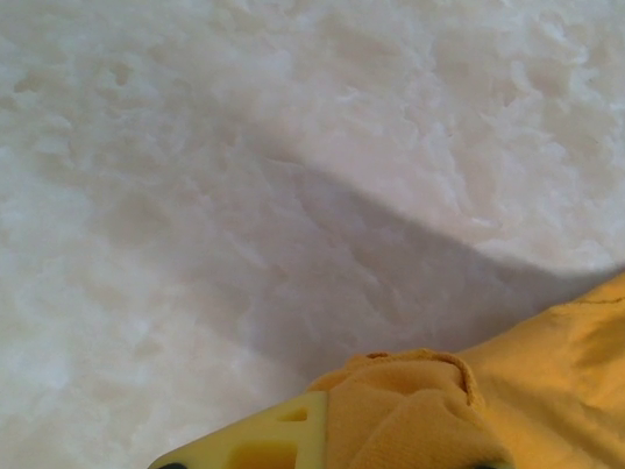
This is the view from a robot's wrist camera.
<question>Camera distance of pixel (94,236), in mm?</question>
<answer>243 millimeters</answer>
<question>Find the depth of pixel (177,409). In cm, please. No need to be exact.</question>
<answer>23 centimeters</answer>
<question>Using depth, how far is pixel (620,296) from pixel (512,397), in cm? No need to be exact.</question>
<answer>11 centimeters</answer>
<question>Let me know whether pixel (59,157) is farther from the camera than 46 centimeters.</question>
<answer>nope</answer>
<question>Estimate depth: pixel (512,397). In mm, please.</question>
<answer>245 millimeters</answer>
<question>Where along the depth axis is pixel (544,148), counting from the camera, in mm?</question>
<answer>320 millimeters</answer>
